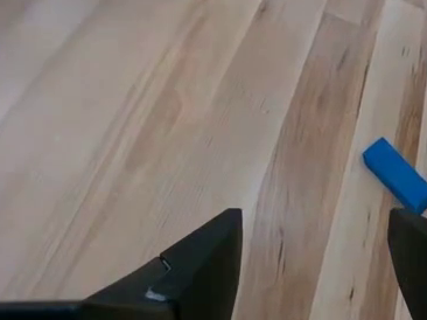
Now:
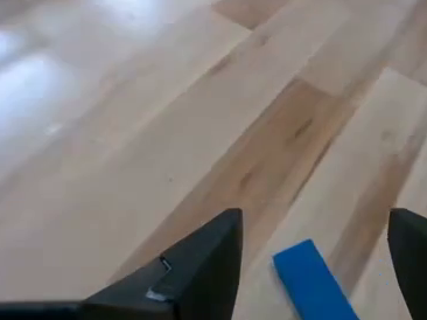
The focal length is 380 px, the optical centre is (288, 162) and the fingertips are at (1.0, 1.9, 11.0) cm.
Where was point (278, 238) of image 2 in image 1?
[357, 142]
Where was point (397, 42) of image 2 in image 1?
out of view
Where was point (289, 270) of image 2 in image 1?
[376, 160]
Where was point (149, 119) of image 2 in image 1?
[228, 65]
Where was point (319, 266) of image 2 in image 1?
[394, 154]
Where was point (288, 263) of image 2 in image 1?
[374, 156]
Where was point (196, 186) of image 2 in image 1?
[287, 114]
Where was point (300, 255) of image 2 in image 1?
[380, 149]
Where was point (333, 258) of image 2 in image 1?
[396, 148]
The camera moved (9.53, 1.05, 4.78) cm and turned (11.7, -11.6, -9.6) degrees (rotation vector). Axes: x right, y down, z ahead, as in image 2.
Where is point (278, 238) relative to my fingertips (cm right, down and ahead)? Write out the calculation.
In image 1: (357, 142)
Lens distortion: small
Without the rotation = (357, 142) rotated by (-11.7, 11.6, 9.6) degrees = (438, 241)
Shift in x = 438 - 278 = 160 px
Pixels from centre = 438 - 288 = 150 px
Depth = (focal length * move right - pixels from centre * move ahead) / shift = (380 * 9.53 - 150 * 4.78) / 160 = (3621.4 - 717) / 160 = 2904.4 / 160 = 18.2 cm
Right of the camera = (x - centre x) * depth / focal length = (278 - 288) * 18.2 / 380 = -0.5 cm
Down from the camera = (y - centre y) * depth / focal length = (238 - 162) * 18.2 / 380 = 3.6 cm
From the fingertips = (right, down, depth) - fingertips = (-0.5, 3.6, 18.2) - (1.0, 1.9, 11.0) = (-1.5, 1.7, 7.2) cm
Between the fingers? no
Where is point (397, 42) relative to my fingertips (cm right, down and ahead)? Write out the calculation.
In image 1: out of view, so can't triangulate
Depth by eye ~ 28.0 cm
Right of the camera = (x - centre x) * depth / focal length = (397 - 288) * 28.0 / 380 = 8.0 cm
Down from the camera = (y - centre y) * depth / focal length = (42 - 162) * 28.0 / 380 = -8.8 cm
From the fingertips = (right, down, depth) - fingertips = (8.0, -8.8, 28.0) - (1.0, 1.9, 11.0) = (7.0, -10.7, 17.0) cm
Between the fingers? no
